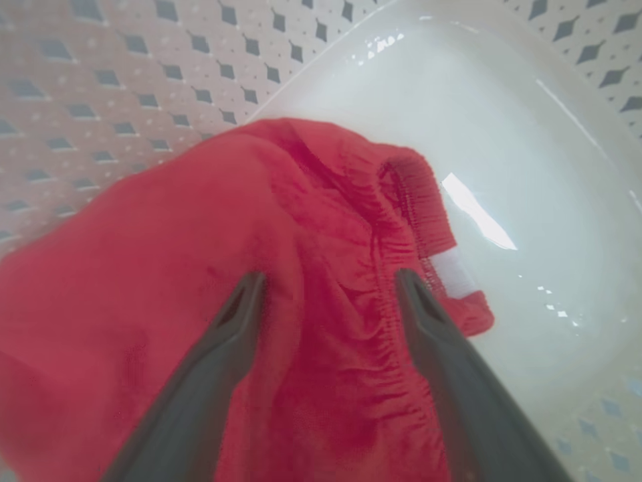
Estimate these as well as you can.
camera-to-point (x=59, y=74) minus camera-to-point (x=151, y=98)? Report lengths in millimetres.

Approx. -25 millimetres

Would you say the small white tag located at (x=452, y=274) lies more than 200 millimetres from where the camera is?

No

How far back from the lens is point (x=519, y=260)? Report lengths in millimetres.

Approx. 147 millimetres

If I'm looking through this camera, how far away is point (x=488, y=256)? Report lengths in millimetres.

Approx. 149 millimetres

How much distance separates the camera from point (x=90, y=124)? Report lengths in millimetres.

Approx. 96 millimetres

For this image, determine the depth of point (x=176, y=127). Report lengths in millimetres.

Approx. 120 millimetres

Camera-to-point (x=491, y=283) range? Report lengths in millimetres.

Approx. 150 millimetres

